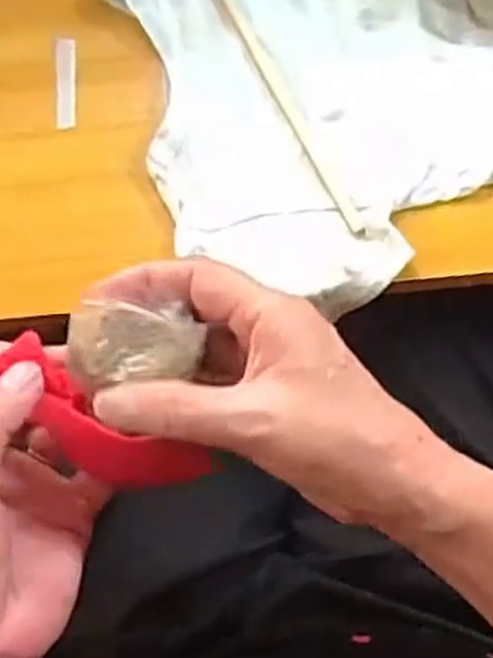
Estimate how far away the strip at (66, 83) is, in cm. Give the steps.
Edge pixels: (65, 38), (65, 130)
Real size ≈ 5.3 cm
Size in the image = 130 − 38 = 92 px
Focal length ≈ 820 px
Distance from the camera = focal length × real size ÷ size in the image = 820 × 5.3 ÷ 92 = 47.2 cm
